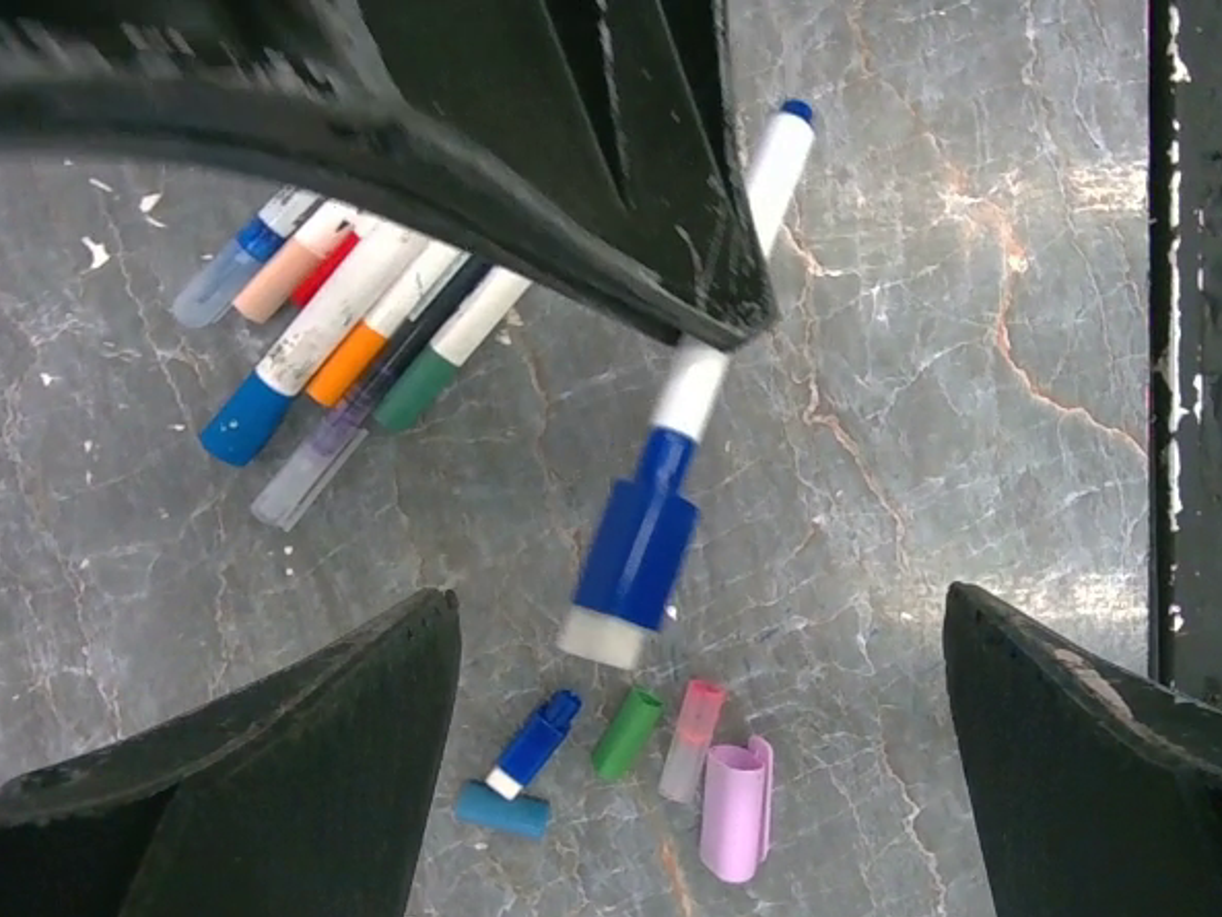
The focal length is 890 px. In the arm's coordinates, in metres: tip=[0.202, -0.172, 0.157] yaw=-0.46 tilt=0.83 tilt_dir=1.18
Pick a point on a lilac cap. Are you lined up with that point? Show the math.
Lilac cap: at (742, 767)
Where the gripper would land, going straight down: (736, 526)
Offset right in the picture ≈ 0.002 m
Offset up in the picture ≈ -0.078 m
Picture right, in the arm's axes = (cos(yaw), sin(yaw)) = (cos(-0.46), sin(-0.46)) = (0.896, -0.444)
Picture up, in the arm's axes = (-sin(yaw), cos(yaw)) = (0.444, 0.896)
Move = offset right × picture right + offset up × picture up = 0.002 × (0.896, -0.444) + (-0.078) × (0.444, 0.896) = (-0.033, -0.071) m
New position = tip + move = (0.202, -0.172) + (-0.033, -0.071) = (0.169, -0.243) m
Distance to move = √((-0.033)² + (-0.071)²) = 0.078 m
Lined up (within 0.02 m)? 0.078 ≥ 0.02, so no
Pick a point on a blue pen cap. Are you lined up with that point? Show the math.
Blue pen cap: at (534, 742)
Where the gripper would land, going straight down: (736, 526)
Offset right in the picture ≈ -0.067 m
Offset up in the picture ≈ -0.070 m
Picture right, in the arm's axes = (cos(yaw), sin(yaw)) = (cos(-0.46), sin(-0.46)) = (0.896, -0.444)
Picture up, in the arm's axes = (-sin(yaw), cos(yaw)) = (0.444, 0.896)
Move = offset right × picture right + offset up × picture up = -0.067 × (0.896, -0.444) + (-0.070) × (0.444, 0.896) = (-0.091, -0.033) m
New position = tip + move = (0.202, -0.172) + (-0.091, -0.033) = (0.111, -0.205) m
Distance to move = √((-0.091)² + (-0.033)²) = 0.097 m
Lined up (within 0.02 m)? 0.097 ≥ 0.02, so no
